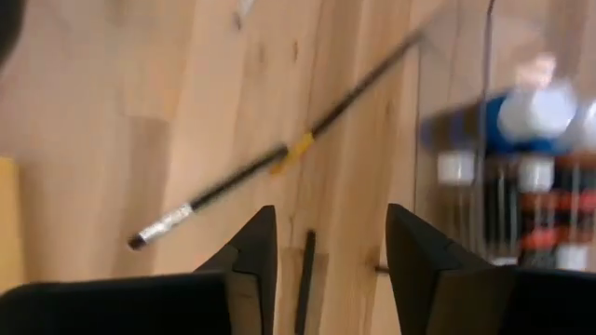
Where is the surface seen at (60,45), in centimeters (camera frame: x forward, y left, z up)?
(21.2, 17.0, 8.9)

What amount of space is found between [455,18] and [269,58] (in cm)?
17.2

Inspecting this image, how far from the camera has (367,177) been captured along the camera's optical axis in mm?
250

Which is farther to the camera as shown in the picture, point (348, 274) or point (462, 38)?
point (462, 38)

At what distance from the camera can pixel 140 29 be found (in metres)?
0.221

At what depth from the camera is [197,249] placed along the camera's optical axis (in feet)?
0.743

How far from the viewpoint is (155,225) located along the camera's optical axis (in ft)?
0.726

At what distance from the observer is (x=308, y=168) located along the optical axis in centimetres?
24.2

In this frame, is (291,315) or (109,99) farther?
(291,315)

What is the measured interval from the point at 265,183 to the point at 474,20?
0.777 feet

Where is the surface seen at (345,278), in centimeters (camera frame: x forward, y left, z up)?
(24.6, -3.7, -8.8)

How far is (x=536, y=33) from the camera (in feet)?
0.917

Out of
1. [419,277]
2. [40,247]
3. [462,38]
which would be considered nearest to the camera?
[419,277]

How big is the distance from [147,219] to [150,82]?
0.101 m

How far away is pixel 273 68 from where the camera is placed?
9.36 inches

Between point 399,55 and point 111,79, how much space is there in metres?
0.227

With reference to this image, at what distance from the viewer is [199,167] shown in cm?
22.8

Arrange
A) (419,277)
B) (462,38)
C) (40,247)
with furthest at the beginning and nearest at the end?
(462,38), (40,247), (419,277)

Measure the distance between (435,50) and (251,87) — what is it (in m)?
0.163

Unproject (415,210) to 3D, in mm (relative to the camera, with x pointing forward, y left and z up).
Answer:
(257, -99, -34)

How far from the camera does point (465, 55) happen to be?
0.267 metres

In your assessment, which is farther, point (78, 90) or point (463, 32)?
point (463, 32)

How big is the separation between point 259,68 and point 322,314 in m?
0.203
